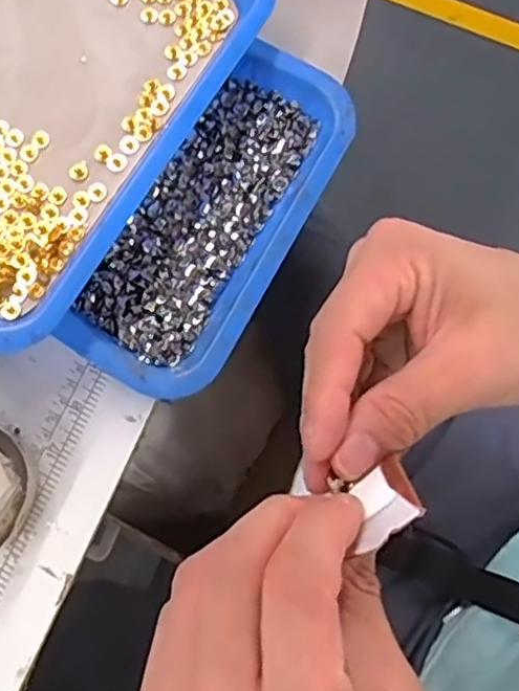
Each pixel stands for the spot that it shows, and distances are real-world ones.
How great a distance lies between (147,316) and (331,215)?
1.192 meters

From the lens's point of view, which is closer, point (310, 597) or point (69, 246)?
point (310, 597)

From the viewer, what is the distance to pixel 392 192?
58.03 inches

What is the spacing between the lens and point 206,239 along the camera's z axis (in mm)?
401

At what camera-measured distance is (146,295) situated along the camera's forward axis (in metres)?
0.385

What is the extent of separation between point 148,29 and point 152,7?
0.048 feet

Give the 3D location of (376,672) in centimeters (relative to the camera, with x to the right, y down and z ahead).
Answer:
(3.3, 9.7, 23.5)

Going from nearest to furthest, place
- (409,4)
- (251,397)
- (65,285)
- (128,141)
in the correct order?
1. (65,285)
2. (128,141)
3. (251,397)
4. (409,4)

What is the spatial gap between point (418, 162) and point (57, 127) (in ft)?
3.814

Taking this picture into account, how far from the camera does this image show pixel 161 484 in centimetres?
87.5

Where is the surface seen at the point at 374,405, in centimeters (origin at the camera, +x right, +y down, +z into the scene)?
(3.9, 1.9, 26.0)

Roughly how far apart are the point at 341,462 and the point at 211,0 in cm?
29.3

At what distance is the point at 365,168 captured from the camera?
56.58 inches

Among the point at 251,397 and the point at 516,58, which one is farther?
the point at 516,58

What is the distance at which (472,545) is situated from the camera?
525 mm

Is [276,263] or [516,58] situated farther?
[516,58]

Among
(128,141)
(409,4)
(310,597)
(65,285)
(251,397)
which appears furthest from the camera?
(409,4)

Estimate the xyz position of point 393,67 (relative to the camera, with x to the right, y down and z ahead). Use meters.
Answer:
(0.258, -0.547, 1.297)

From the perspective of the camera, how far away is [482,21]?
48.68 inches

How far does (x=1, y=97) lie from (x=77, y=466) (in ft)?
0.721

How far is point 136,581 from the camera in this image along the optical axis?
39.91 inches

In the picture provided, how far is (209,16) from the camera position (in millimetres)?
388

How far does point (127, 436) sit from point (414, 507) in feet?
0.623
